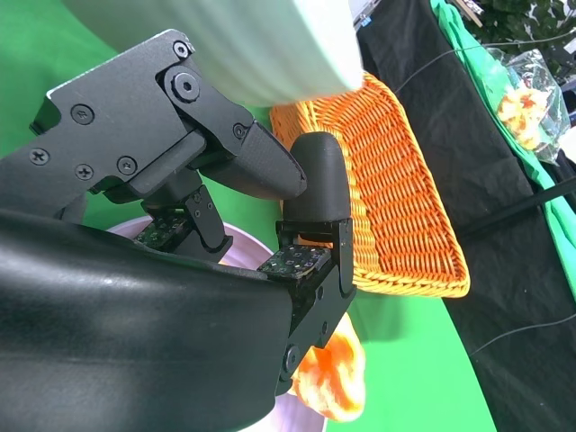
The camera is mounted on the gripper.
Depth-wise, of point <117, 124> and the orange wicker basket at <396, 198>, the nearer is point <117, 124>.
The image puts the bread at <337, 378> at a depth of 204 millimeters.
As for point <307, 286> and point <442, 35>, the farther away is point <442, 35>.
Depth-wise, of point <274, 250> and point <536, 360>, the nearer is point <274, 250>.
The distance between the lens and point <537, 248> is 709 millimeters.
The distance of point <274, 250> from the bread at <337, 378> is about 147 millimeters.
The distance from the camera to point <550, 51> is 926 millimeters.
